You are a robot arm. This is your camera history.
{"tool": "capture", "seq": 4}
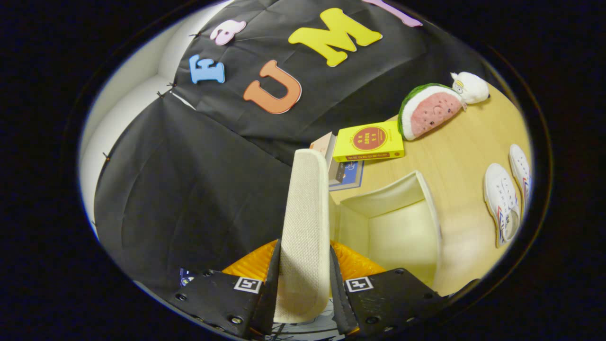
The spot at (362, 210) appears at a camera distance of 36 centimeters.
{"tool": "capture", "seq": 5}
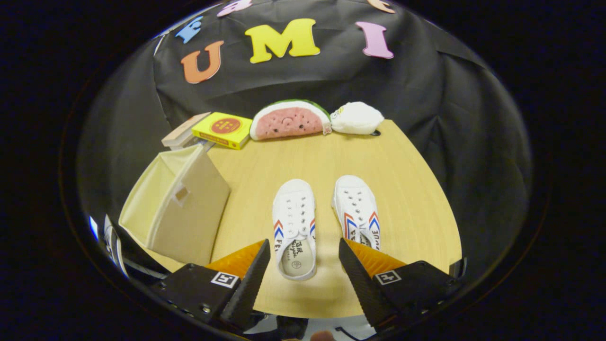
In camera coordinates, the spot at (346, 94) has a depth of 68 centimeters.
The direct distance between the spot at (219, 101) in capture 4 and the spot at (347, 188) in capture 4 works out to 101 centimeters.
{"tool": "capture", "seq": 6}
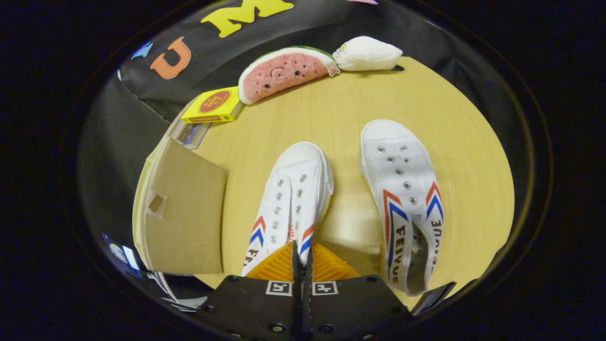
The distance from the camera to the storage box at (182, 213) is 17 centimeters.
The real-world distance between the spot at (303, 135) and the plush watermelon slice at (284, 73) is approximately 22 centimeters.
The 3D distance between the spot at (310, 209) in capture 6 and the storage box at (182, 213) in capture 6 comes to 21 centimeters.
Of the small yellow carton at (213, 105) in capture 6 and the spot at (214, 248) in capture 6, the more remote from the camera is the small yellow carton at (213, 105) in capture 6.
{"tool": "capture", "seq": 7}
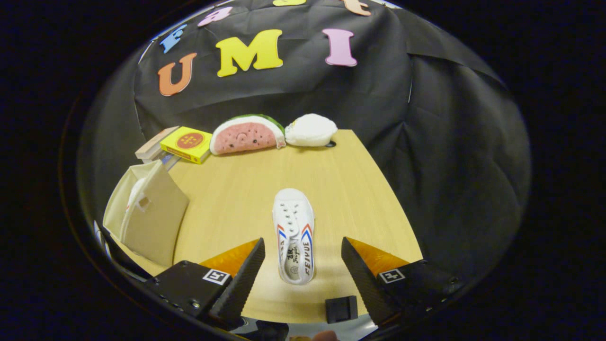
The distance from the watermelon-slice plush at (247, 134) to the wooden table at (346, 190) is 39 centimeters.
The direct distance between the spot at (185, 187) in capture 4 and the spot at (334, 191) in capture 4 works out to 83 centimeters.
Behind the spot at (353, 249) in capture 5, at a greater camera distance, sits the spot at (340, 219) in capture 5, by 15 centimeters.
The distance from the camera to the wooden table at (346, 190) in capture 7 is 38 centimeters.
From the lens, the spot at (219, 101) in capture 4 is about 80 centimeters away.
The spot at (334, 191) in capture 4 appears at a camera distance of 66 centimeters.
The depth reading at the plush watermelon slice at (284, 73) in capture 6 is 31 centimeters.
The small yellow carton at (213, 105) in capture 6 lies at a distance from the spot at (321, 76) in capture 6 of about 38 centimeters.
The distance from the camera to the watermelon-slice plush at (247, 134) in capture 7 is 50 centimeters.
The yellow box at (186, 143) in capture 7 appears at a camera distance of 49 centimeters.
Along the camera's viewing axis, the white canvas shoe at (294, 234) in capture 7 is 24 centimeters out.
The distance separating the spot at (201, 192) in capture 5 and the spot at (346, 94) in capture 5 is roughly 79 centimeters.
